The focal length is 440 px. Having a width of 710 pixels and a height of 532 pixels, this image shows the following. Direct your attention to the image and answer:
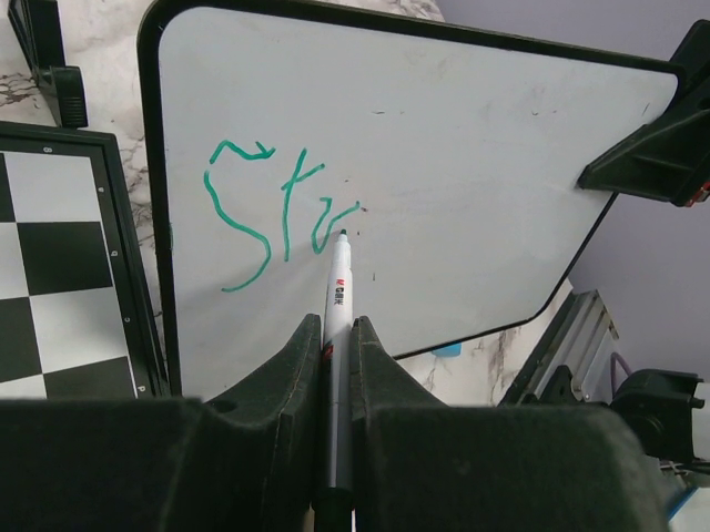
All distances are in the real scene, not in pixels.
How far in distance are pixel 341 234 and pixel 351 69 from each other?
2.90 inches

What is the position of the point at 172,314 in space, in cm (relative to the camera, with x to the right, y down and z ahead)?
(-8.3, 1.9, 19.3)

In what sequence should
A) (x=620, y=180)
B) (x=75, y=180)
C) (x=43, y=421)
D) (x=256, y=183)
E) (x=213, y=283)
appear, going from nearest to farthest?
(x=43, y=421) → (x=256, y=183) → (x=213, y=283) → (x=75, y=180) → (x=620, y=180)

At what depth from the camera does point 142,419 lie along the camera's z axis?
33 mm

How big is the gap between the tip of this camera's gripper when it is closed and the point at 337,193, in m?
0.07

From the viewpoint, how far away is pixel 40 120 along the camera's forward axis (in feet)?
0.78

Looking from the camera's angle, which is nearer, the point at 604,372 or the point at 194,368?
the point at 194,368

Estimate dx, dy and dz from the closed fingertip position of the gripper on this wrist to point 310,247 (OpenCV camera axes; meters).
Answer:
(-0.017, -0.030, 0.059)

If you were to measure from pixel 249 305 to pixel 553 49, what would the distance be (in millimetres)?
187

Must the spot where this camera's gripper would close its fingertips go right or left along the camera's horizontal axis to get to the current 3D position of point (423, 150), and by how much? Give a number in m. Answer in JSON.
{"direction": "right", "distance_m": 0.037}

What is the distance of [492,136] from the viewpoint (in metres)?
0.21

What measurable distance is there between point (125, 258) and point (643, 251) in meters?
0.69

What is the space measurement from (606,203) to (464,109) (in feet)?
0.57

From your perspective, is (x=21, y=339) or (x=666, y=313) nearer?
(x=21, y=339)

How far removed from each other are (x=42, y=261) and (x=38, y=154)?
0.181 feet

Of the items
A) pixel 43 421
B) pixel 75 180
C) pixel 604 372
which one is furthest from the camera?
pixel 604 372

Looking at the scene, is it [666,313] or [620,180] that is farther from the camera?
[666,313]

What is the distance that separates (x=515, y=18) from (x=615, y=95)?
0.48 m

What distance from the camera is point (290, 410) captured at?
73 millimetres

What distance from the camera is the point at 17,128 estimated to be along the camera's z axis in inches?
8.22

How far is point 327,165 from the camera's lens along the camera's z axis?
184 mm

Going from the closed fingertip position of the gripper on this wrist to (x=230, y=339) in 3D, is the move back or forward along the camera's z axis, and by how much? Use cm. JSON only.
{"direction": "forward", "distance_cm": 7.3}

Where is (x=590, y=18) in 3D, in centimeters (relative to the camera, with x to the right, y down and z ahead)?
(31.1, -33.8, 57.3)

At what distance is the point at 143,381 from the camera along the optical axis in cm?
21.6

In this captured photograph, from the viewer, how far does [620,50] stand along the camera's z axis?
56.7 cm

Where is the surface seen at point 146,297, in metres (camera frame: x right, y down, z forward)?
(-0.111, 0.014, 0.228)

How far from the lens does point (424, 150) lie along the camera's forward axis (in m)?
0.20
